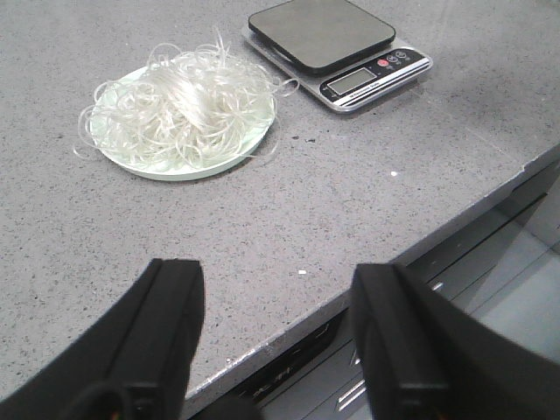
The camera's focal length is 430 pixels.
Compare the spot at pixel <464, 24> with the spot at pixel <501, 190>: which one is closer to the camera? the spot at pixel <501, 190>
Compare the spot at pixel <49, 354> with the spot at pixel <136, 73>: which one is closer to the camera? the spot at pixel <49, 354>
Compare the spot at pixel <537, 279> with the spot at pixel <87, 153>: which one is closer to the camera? the spot at pixel <87, 153>
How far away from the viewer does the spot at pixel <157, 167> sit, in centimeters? roughly 39.1 cm
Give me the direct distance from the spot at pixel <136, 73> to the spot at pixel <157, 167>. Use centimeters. roughly 15.1 cm
